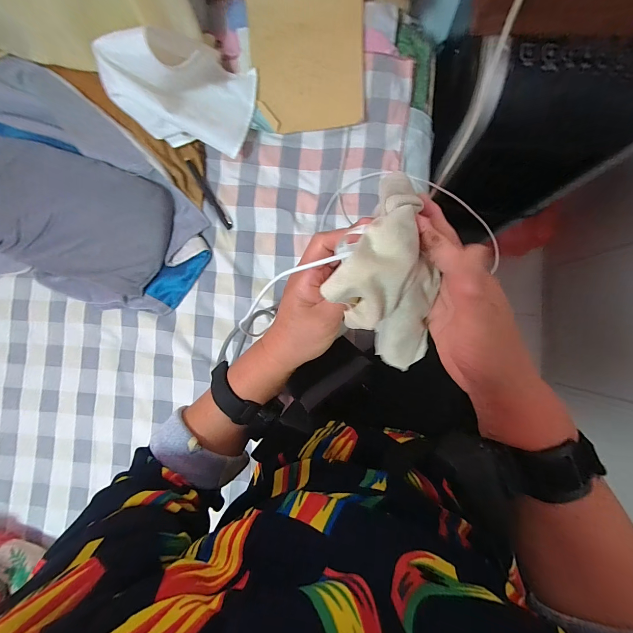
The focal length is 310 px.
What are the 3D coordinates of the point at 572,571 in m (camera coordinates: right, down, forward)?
(0.169, 0.169, 0.205)

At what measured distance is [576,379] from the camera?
2.766 feet

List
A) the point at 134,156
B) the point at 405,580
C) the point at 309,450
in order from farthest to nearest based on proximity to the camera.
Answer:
the point at 134,156, the point at 309,450, the point at 405,580

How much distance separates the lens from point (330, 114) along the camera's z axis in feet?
1.69

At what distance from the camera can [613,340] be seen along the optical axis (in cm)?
74.2

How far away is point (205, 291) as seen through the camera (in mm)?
541

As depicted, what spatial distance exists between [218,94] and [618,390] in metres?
1.05

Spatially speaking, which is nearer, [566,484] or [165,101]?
[566,484]

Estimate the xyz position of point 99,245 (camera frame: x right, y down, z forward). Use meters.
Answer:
(-0.360, -0.117, 0.515)

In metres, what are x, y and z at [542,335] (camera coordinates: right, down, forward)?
(0.713, 0.060, 0.977)

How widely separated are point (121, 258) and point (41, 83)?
12.43 inches

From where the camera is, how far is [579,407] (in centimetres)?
84.0

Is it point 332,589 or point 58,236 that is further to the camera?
point 58,236

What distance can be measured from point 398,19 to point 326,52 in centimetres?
12.8

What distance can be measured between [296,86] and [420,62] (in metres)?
0.22

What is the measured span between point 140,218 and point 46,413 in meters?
0.38

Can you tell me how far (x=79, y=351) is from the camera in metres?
0.55

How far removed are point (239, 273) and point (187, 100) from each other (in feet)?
0.91

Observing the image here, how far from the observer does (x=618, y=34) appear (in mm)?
379

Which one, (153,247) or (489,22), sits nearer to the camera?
(489,22)

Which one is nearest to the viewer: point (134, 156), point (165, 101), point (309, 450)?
point (309, 450)

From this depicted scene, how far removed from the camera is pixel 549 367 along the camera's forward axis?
37.03 inches

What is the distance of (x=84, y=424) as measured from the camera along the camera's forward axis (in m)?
0.53
